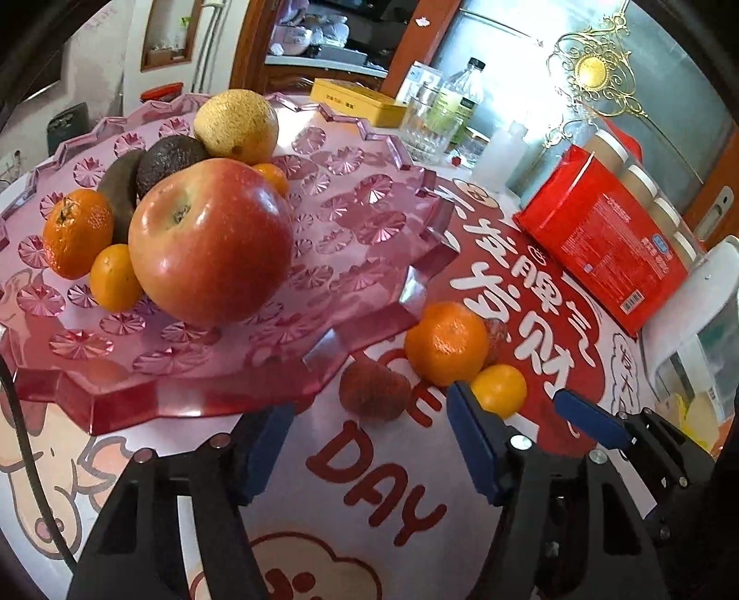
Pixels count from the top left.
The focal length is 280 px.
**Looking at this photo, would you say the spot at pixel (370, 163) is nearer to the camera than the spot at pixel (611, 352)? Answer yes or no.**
yes

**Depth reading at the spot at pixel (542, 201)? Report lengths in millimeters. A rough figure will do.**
307 millimeters

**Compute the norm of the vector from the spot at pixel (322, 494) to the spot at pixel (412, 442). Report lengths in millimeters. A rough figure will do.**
53 millimeters

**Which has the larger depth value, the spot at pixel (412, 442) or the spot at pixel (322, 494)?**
the spot at pixel (412, 442)

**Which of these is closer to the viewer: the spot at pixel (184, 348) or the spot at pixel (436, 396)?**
the spot at pixel (184, 348)

